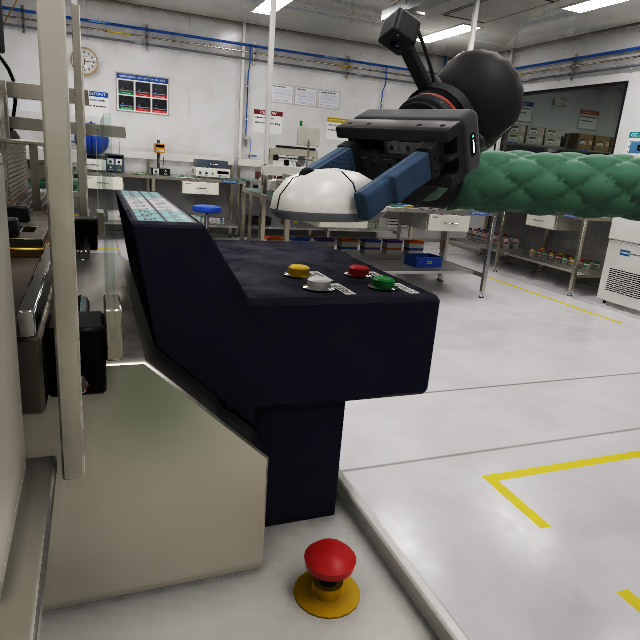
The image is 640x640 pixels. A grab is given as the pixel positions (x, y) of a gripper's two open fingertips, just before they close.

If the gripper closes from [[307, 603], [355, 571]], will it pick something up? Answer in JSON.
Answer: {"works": true}

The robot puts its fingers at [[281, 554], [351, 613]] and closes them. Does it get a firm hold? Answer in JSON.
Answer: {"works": false, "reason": "blocked"}

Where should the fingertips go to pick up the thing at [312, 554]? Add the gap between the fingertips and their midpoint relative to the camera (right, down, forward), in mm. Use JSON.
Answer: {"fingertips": [[281, 606], [369, 562]], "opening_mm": 87, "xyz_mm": [6, 202, 430]}

